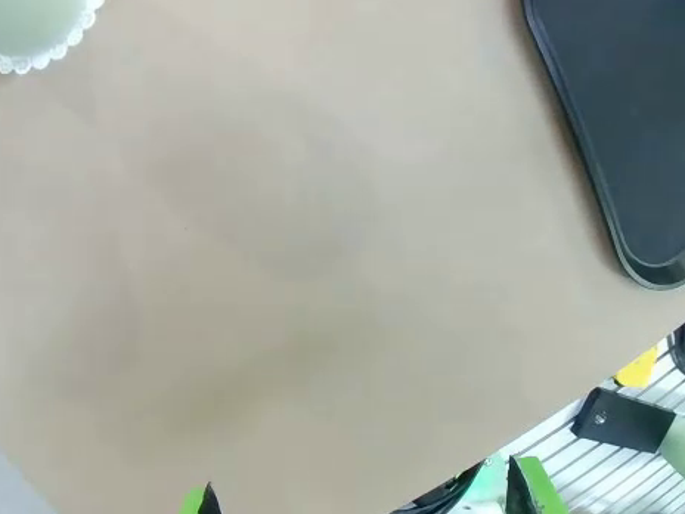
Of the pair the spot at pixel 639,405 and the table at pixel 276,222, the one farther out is the spot at pixel 639,405.
